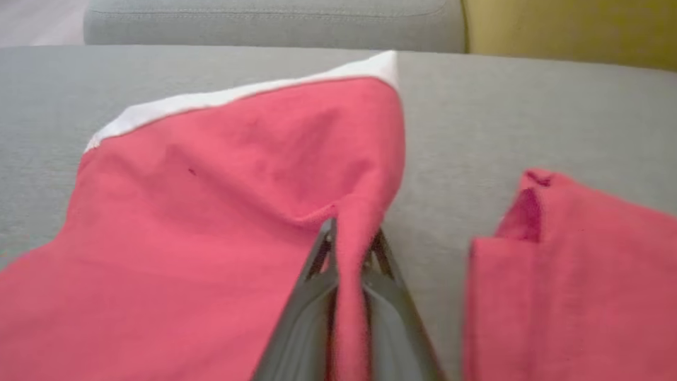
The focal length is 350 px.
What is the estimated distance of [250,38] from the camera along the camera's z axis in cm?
48.2

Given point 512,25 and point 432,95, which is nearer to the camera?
point 432,95

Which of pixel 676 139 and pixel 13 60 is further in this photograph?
pixel 13 60

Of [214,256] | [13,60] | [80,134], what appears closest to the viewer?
[214,256]

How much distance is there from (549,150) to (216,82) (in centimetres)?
24.8

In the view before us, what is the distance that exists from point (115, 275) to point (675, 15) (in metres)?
0.529

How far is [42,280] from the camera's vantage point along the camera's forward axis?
0.160 meters

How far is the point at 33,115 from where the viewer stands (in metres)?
0.261

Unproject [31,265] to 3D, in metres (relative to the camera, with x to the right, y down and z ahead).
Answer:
(-0.150, 0.036, 0.169)

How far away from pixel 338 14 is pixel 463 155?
1.088 feet

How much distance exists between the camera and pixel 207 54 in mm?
322

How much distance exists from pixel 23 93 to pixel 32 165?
109 millimetres

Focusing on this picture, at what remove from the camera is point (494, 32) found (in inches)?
16.12

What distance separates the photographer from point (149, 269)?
0.525 ft

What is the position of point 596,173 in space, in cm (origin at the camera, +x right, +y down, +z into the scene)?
(15.7, -1.0, 20.5)

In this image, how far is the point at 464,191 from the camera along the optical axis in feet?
0.648

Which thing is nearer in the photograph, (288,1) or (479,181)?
(479,181)

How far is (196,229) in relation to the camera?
168 millimetres

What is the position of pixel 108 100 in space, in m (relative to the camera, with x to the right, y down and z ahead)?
(-0.176, -0.069, 0.270)

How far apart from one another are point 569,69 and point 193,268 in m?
0.338

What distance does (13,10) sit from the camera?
1368 mm

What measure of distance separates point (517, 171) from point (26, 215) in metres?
0.286

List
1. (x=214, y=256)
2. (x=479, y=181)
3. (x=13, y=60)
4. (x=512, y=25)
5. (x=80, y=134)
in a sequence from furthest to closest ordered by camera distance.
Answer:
1. (x=512, y=25)
2. (x=13, y=60)
3. (x=80, y=134)
4. (x=479, y=181)
5. (x=214, y=256)
